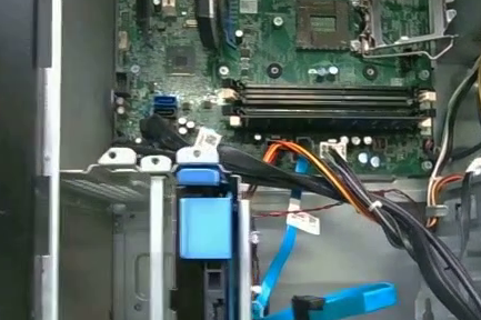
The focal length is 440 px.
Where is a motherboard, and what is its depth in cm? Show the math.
Pixel: (248, 45)
Edge pixels: (117, 59), (433, 63)
Size in the image = sqrt((433 - 117)**2 + (63 - 59)**2) = 316 px
Actual size ~ 24.3 cm
Depth = focal length * actual size / size in the image = 440 * 24.3 / 316 = 33.8 cm
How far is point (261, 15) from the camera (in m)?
0.339
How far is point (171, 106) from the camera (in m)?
0.324
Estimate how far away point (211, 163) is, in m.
0.191
